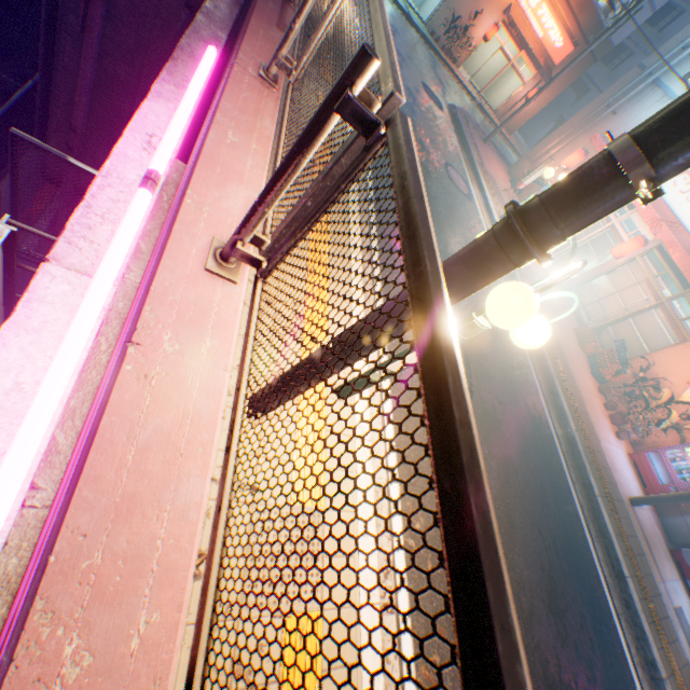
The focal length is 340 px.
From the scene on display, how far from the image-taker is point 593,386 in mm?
10602

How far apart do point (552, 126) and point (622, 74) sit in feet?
16.6

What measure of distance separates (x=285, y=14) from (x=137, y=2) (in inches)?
144

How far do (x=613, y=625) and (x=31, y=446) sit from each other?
833 cm

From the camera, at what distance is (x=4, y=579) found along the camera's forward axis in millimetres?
1655

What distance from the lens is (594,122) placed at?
1460 centimetres

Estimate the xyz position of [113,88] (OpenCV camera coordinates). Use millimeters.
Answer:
(-4721, -5227, 7043)

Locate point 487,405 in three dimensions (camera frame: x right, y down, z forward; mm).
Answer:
(2528, 1078, 6105)

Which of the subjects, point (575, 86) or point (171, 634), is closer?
point (171, 634)

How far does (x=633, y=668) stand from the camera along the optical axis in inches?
218

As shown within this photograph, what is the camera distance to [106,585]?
1.17 meters

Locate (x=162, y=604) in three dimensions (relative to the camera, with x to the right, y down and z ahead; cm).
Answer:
(-66, 93, 124)

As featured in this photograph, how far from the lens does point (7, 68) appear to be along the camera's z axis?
1052 centimetres

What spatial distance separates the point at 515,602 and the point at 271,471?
3.89m

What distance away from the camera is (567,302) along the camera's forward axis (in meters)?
13.5

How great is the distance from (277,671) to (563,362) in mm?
9904

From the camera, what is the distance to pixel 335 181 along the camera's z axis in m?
1.55

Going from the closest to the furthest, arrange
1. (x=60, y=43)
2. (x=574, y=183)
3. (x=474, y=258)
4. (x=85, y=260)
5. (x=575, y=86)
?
(x=574, y=183) → (x=474, y=258) → (x=85, y=260) → (x=60, y=43) → (x=575, y=86)

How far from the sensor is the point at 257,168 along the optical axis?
2674 mm

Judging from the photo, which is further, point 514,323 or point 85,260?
point 85,260

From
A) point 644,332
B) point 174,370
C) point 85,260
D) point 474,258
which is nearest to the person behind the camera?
point 474,258

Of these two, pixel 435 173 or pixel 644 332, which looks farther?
pixel 644 332

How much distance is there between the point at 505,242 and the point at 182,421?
1558 mm
